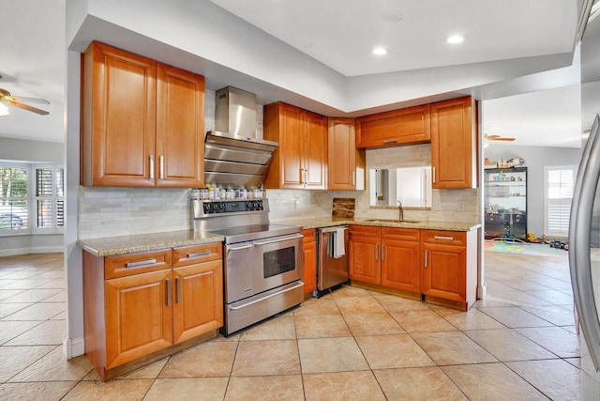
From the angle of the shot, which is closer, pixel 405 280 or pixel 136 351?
pixel 136 351

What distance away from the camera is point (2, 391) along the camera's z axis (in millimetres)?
2029

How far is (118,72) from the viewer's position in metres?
2.37

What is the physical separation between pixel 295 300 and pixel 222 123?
2.05 meters

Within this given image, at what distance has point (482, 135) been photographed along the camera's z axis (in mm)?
3717

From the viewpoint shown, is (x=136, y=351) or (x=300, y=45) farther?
(x=300, y=45)

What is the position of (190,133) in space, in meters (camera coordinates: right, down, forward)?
(-0.99, -0.60, 2.80)

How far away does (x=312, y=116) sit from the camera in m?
4.17

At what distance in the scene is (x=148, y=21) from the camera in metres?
2.22

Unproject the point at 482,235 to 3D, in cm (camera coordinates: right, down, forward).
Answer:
(219, 42, 373)

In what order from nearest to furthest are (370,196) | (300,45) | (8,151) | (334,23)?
(334,23) → (300,45) → (370,196) → (8,151)

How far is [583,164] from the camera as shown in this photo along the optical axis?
78 cm

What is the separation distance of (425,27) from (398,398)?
2898 millimetres

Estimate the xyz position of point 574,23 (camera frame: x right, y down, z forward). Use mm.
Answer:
(2186, -1412, 2477)

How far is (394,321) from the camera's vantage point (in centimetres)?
307

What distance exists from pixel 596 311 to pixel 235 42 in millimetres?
2907

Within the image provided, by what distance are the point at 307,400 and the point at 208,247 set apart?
4.44 ft

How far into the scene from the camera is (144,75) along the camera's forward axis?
252 cm

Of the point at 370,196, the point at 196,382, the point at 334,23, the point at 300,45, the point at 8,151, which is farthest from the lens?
the point at 8,151

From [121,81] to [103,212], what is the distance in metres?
1.07

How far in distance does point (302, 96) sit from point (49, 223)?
7.04m

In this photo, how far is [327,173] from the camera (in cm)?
436

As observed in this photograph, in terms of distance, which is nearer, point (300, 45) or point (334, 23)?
point (334, 23)
